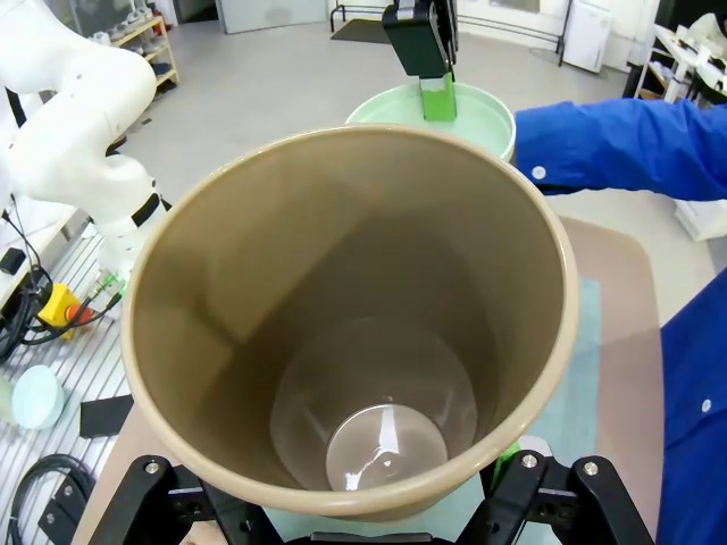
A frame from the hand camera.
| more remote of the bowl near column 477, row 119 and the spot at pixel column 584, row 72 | The spot at pixel column 584, row 72 |
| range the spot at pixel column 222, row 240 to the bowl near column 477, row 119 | 9 inches |
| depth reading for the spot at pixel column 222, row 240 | 5 inches |
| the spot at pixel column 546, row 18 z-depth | 114 inches |
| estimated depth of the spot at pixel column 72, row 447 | 20 inches |
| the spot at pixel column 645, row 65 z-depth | 84 inches |
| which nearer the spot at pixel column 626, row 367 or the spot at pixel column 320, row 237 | The spot at pixel column 320, row 237 |
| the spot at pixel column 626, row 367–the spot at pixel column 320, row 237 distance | 18 inches |
